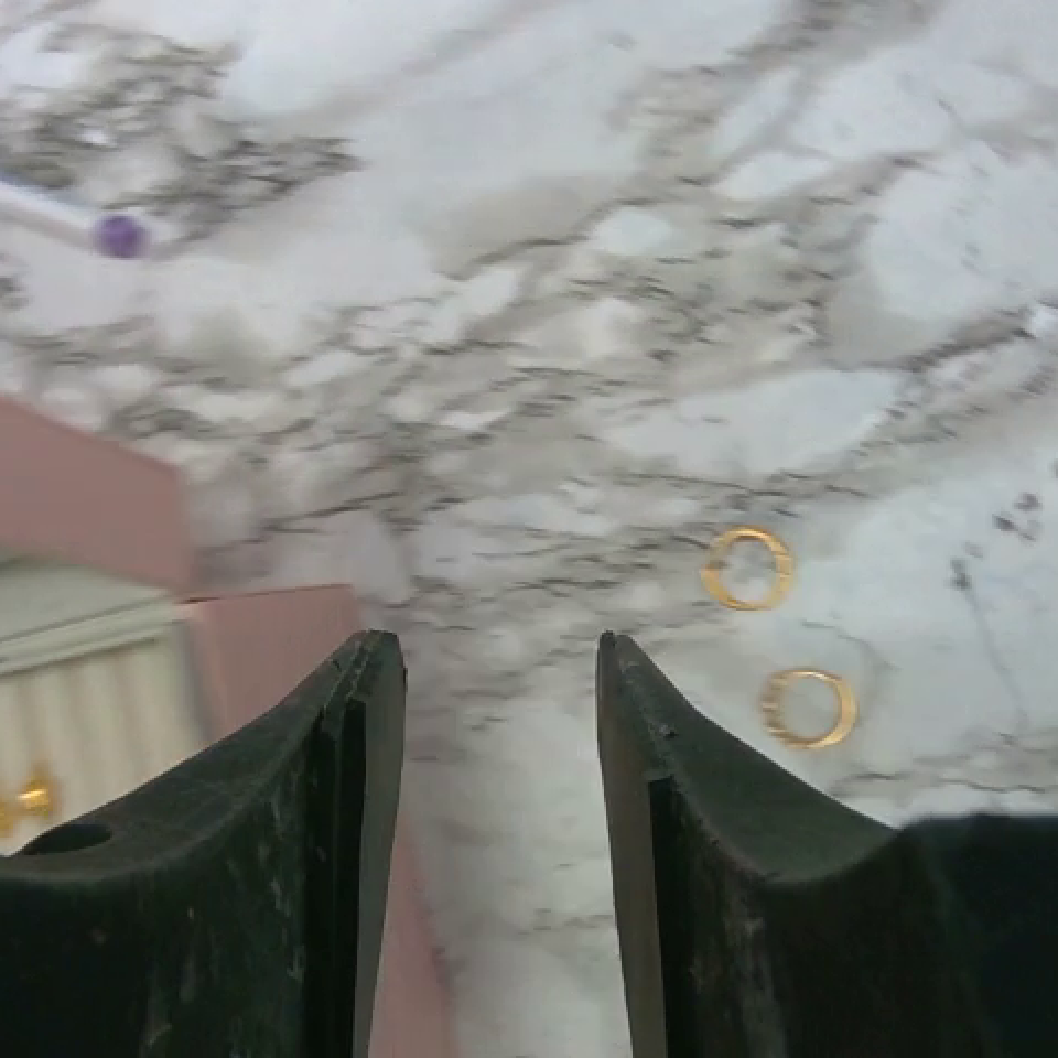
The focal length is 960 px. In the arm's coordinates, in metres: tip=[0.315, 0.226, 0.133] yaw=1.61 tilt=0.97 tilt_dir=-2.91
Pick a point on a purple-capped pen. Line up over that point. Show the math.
Purple-capped pen: pixel (93, 230)
Spot straight below the gripper: (629, 634)
Error right in the picture ≈ -0.161 m
Error up in the picture ≈ 0.124 m
Picture right, in the arm's axes = (cos(yaw), sin(yaw)) = (cos(1.61), sin(1.61)) = (-0.039, 0.999)
Picture up, in the arm's axes = (-sin(yaw), cos(yaw)) = (-0.999, -0.039)
Move = error right * picture right + error up * picture up = -0.161 * (-0.039, 0.999) + 0.124 * (-0.999, -0.039) = (-0.118, -0.166) m
New position = tip + move = (0.315, 0.226) + (-0.118, -0.166) = (0.197, 0.060) m
Length of the move = sqrt((-0.118)^2 + (-0.166)^2) = 0.204 m
Already lined up (within 0.02 m)? 0.204 >= 0.02, so no
